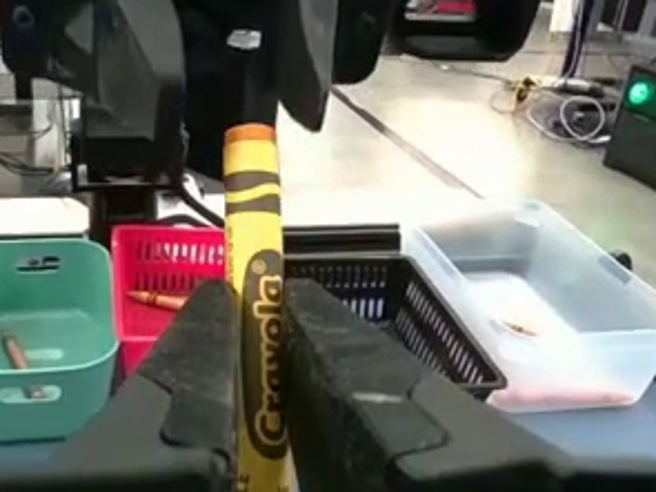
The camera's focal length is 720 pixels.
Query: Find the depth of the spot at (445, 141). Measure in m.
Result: 3.787 metres.
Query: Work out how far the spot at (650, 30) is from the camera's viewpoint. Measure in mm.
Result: 3781 millimetres.
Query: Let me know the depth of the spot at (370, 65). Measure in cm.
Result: 18.1 centimetres.
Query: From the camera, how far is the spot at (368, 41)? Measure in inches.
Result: 6.9 inches.
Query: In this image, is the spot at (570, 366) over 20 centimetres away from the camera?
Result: Yes.
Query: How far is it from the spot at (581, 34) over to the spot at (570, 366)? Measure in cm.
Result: 397.9 centimetres.
